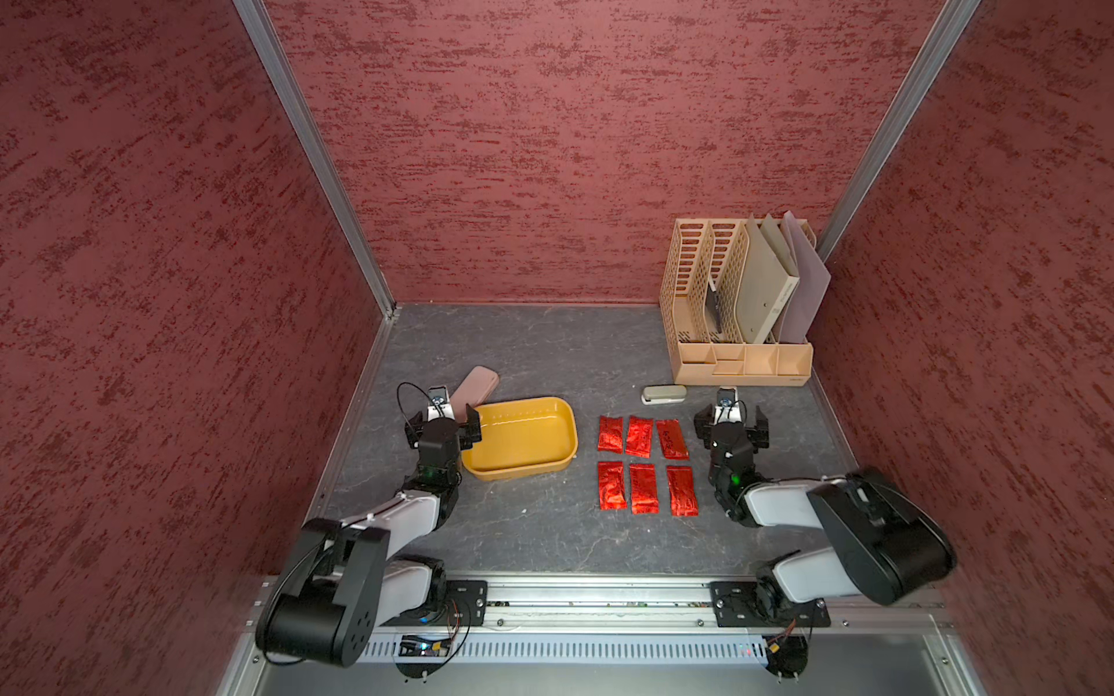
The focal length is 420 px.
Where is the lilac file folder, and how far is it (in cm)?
(799, 319), 102.8 cm
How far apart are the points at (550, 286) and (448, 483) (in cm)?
67.3
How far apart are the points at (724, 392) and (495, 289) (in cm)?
72.4
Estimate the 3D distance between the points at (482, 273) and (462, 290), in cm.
10.0
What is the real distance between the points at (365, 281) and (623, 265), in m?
0.717
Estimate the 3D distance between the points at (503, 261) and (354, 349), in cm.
45.4
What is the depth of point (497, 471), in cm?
85.1
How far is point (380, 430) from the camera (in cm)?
97.3
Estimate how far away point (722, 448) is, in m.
0.709
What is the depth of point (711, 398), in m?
1.039
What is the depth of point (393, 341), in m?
1.159
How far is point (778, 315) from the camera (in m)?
0.953
